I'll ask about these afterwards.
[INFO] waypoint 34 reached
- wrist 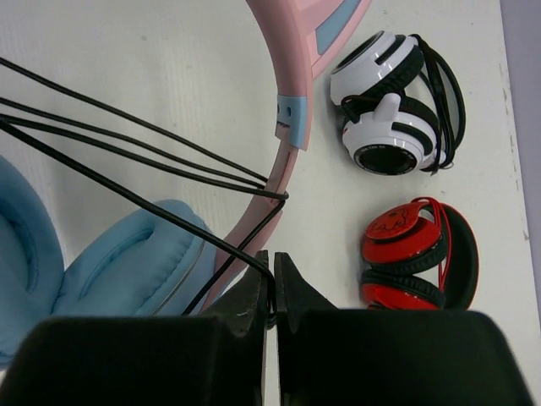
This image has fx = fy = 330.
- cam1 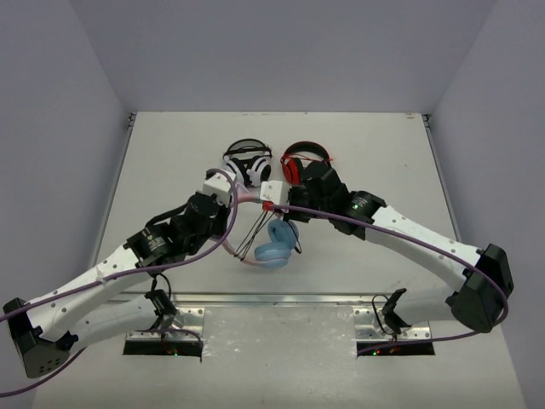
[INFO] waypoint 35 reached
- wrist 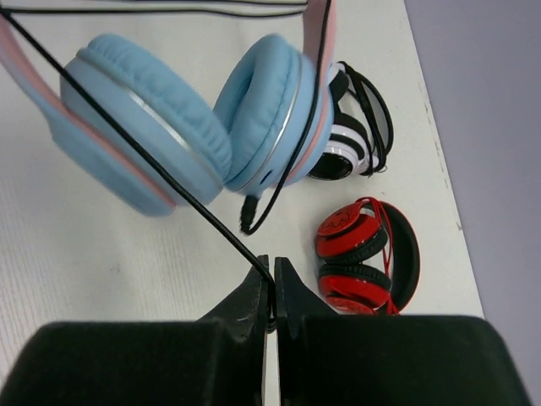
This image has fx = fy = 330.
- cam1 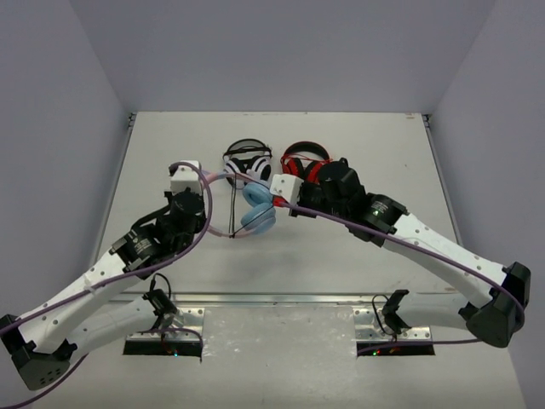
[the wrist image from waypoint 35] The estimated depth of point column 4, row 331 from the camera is 11.3 inches.
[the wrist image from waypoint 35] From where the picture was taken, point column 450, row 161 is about 24.1 inches away.
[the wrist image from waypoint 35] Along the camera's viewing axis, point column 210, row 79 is 16.2 inches out.
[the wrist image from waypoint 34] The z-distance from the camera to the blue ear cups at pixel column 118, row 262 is 5.9 inches.
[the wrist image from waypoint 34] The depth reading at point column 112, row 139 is 11.8 inches.
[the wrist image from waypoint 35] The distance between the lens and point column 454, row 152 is 23.8 inches.
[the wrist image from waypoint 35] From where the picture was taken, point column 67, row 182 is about 12.8 inches away.
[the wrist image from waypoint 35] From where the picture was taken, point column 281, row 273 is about 4.5 inches away.
